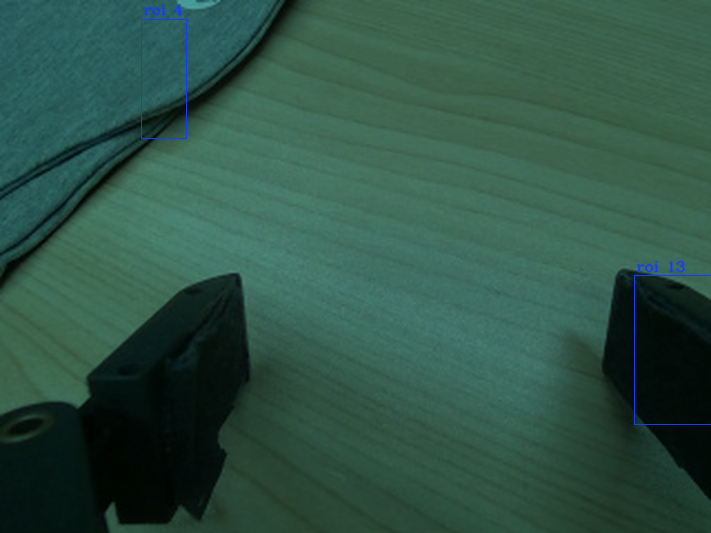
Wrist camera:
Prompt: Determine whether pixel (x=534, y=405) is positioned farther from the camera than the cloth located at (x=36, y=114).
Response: No.

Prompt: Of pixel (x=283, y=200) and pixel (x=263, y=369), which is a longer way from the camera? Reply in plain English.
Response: In this photo, of pixel (x=283, y=200) and pixel (x=263, y=369), the more distant one is pixel (x=283, y=200).

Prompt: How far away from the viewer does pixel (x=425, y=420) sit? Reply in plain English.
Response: The distance from the camera to pixel (x=425, y=420) comes out to 0.10 meters.

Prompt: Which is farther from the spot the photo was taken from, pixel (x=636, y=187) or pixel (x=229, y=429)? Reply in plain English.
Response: Of pixel (x=636, y=187) and pixel (x=229, y=429), the camera is farther from pixel (x=636, y=187).

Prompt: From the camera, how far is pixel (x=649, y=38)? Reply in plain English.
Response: The depth at pixel (x=649, y=38) is 0.15 meters.

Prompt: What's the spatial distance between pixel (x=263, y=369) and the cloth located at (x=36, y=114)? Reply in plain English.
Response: In the real scene, pixel (x=263, y=369) and the cloth located at (x=36, y=114) are separated by 0.11 meters, point to point.

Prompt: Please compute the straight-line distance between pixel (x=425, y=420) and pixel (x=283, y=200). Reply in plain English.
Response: distance from pixel (x=425, y=420) to pixel (x=283, y=200) is roughly 0.07 meters

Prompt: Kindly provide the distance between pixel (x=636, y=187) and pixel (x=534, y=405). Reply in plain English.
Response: Straight-line distance, pixel (x=636, y=187) to pixel (x=534, y=405): 0.07 meters.

